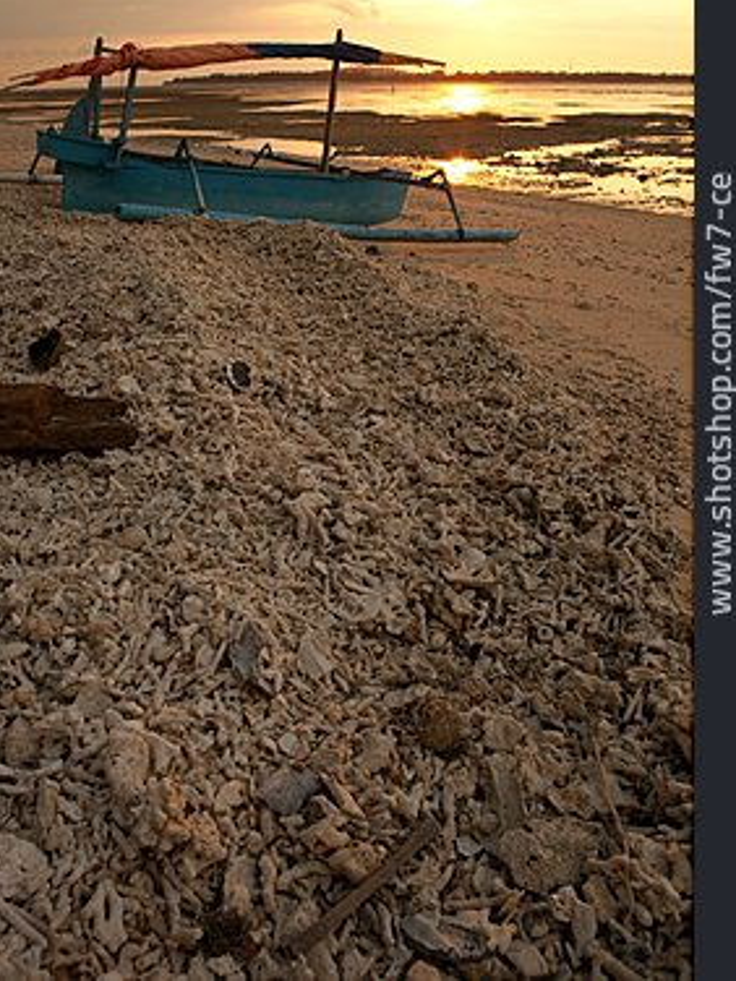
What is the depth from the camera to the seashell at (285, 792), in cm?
325.2
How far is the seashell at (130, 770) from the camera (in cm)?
308.0
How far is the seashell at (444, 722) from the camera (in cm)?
361.9
